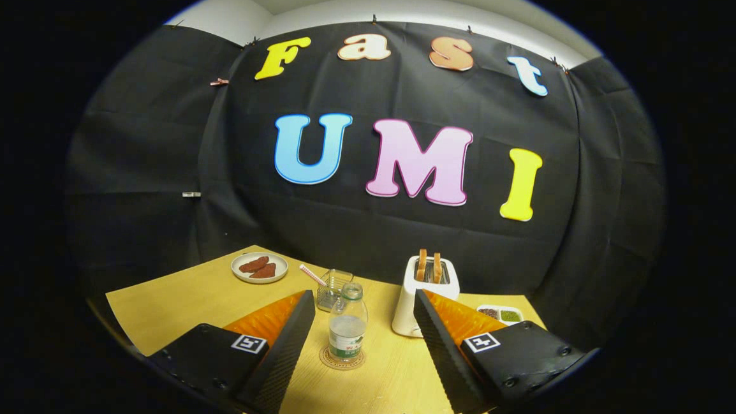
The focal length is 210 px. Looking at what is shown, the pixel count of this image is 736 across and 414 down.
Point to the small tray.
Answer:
[505,313]

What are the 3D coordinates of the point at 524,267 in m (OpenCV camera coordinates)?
(0.622, 0.274, 0.625)

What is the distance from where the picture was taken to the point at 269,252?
31.19 inches

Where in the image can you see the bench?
(176, 302)

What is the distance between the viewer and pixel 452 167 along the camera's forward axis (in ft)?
2.136

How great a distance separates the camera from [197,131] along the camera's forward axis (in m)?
0.812

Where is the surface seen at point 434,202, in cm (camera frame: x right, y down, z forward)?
(22.4, -1.7, 67.8)

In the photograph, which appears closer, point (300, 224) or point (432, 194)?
point (432, 194)

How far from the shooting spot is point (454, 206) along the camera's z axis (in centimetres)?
66.5

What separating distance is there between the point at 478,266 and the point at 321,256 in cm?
60.8

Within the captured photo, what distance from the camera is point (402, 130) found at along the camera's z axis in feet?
2.203

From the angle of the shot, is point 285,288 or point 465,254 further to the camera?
point 465,254

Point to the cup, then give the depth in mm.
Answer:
[334,289], 471 mm

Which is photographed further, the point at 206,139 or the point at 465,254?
the point at 206,139

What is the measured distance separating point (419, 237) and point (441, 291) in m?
0.347

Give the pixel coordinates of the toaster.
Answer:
(409, 309)

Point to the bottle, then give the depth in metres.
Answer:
(348, 323), 0.260 metres

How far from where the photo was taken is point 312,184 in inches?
30.17

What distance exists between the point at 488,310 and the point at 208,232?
131.6 cm

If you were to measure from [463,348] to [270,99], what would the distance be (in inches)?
43.03

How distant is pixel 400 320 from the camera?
1.224 feet

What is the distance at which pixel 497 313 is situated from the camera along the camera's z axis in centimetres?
43.5
